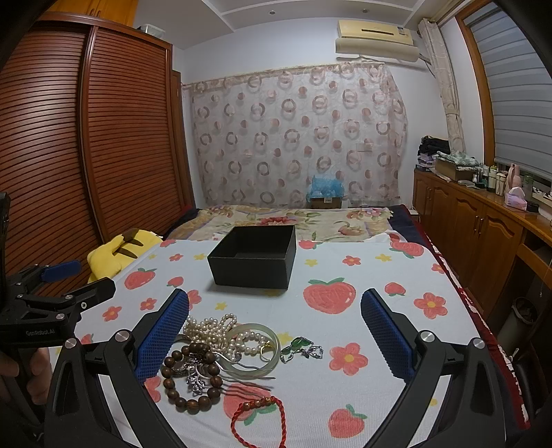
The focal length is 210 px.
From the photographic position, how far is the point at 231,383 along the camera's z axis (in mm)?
183

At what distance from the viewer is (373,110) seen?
169.6 centimetres

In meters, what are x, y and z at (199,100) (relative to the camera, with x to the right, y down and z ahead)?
(-0.853, -1.502, 1.966)

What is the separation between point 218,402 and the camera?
0.160m

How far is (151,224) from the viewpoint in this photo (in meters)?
1.116

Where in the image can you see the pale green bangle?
(257, 348)

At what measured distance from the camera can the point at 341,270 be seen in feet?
1.165

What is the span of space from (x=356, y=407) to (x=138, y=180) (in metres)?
1.281

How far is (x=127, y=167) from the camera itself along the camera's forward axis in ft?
2.935

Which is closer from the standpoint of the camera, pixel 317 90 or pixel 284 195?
pixel 317 90

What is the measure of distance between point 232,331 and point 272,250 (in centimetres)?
21.7

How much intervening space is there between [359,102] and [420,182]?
1016mm

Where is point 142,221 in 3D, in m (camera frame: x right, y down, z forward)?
(-0.751, -0.064, 1.036)

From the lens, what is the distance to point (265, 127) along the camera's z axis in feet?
6.571

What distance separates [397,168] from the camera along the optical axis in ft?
6.107

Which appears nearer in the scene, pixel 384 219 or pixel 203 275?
pixel 203 275

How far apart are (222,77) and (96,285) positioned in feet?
8.159

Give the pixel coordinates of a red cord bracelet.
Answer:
[260, 418]

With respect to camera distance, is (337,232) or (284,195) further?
(284,195)

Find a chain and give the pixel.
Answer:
[302, 346]
